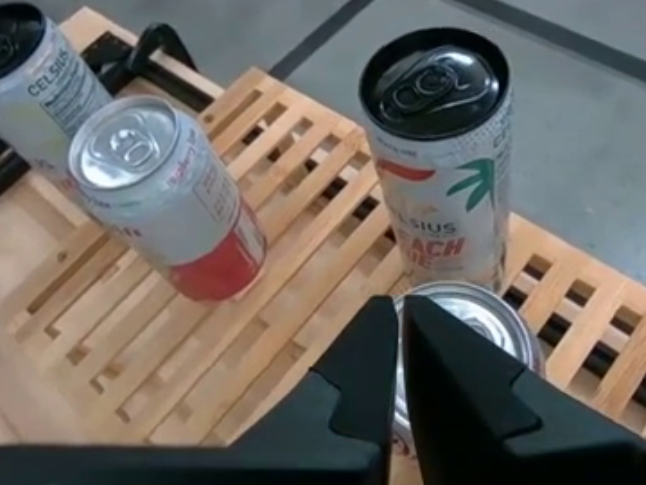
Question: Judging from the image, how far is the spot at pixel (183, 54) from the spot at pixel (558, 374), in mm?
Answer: approx. 624 millimetres

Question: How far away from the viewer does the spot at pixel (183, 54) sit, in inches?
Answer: approx. 29.4 inches

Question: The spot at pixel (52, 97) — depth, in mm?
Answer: approx. 281 millimetres

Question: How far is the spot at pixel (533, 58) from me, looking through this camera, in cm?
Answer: approx. 167.2 centimetres

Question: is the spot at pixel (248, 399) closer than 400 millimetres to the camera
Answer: yes

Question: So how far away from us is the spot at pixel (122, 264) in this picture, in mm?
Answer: approx. 394 millimetres

